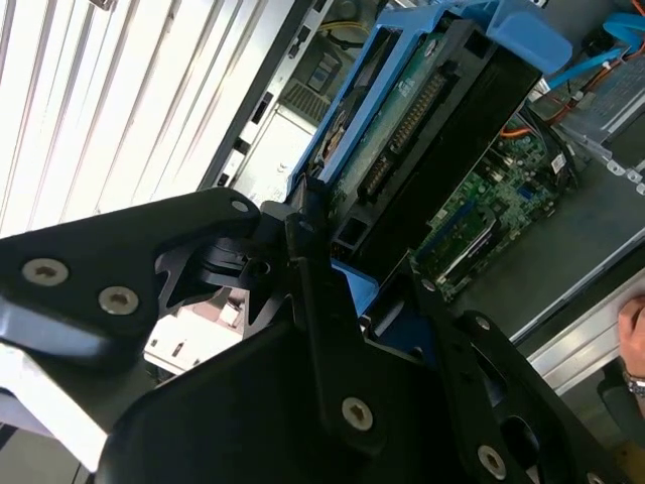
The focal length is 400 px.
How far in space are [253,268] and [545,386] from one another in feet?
0.283

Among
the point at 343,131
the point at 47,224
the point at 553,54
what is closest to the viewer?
the point at 553,54

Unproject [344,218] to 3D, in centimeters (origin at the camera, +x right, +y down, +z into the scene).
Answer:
(0.7, -0.7, 12.8)

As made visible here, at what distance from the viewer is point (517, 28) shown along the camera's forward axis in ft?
0.315

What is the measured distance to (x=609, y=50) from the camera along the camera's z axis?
1.160 feet

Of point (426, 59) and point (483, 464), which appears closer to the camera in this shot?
point (483, 464)

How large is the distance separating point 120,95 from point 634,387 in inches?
32.29

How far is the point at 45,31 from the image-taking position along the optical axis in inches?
17.74

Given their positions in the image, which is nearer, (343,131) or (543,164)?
(343,131)

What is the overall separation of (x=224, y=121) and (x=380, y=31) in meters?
0.173

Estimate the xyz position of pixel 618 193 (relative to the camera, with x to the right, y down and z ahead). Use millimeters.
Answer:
(296, -46, 393)

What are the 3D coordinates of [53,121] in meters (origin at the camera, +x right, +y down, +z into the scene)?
(-0.340, -0.149, 0.502)

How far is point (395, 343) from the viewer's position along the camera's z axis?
117mm

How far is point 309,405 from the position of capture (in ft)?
0.225

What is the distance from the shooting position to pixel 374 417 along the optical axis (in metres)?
0.068

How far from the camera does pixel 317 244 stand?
4.46 inches

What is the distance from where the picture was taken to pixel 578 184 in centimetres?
43.9

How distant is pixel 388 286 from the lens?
13.5 cm

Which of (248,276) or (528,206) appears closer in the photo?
(248,276)

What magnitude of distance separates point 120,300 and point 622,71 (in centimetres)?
43.4

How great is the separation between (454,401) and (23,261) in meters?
0.084

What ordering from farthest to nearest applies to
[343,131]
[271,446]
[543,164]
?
[543,164] → [343,131] → [271,446]

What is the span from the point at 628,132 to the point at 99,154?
1.886 ft
